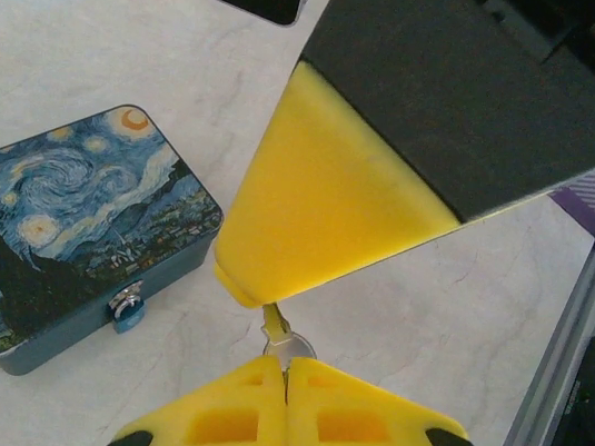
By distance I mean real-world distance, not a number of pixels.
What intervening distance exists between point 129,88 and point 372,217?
1.446 feet

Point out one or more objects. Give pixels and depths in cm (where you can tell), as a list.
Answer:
- desk [101, 50]: 45.3 cm
- tiny thin dark metal key [277, 326]
- dark-blue night-sky-painted tin box [57, 228]: 27.7 cm

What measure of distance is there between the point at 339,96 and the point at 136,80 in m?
0.44

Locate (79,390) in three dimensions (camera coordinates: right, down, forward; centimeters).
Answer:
(-15.4, 11.9, 30.3)

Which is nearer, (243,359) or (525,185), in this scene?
(525,185)

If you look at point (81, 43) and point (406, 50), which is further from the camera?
point (81, 43)

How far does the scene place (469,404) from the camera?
0.41 m

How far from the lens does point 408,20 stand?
0.215 ft

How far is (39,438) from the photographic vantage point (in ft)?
0.93

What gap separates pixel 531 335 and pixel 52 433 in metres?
0.46

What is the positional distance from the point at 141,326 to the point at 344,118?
0.32 metres

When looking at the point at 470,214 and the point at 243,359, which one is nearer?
the point at 470,214

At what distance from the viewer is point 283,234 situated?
7.2 cm

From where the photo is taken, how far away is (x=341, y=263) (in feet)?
0.23

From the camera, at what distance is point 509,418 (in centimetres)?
41.6

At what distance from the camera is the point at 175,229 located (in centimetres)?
30.5

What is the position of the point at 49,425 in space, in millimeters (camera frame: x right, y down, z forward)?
(-167, 137, 288)

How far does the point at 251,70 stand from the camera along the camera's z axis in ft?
1.70
